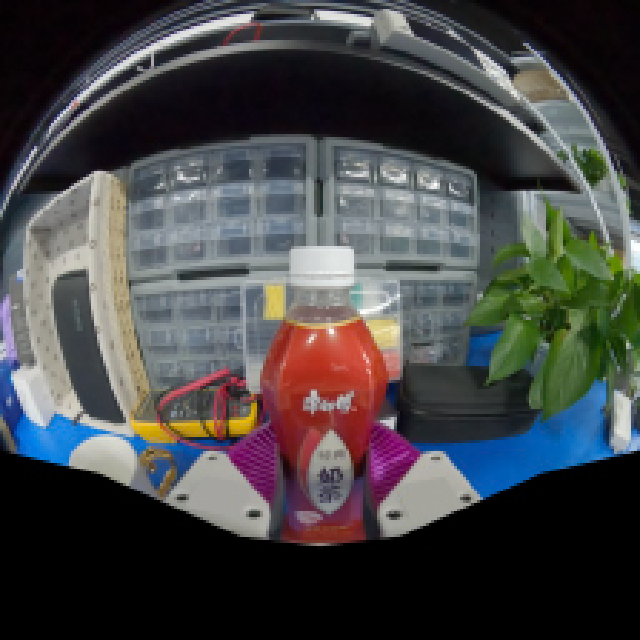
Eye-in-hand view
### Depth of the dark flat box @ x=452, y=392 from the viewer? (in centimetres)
25.1 centimetres.

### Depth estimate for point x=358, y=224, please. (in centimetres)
31.9 centimetres.

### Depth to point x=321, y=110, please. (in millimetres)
281 millimetres.

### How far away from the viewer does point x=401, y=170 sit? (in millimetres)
306 millimetres.

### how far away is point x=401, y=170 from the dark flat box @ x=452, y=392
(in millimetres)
311 millimetres.

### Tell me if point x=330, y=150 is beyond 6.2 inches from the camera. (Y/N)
Y.

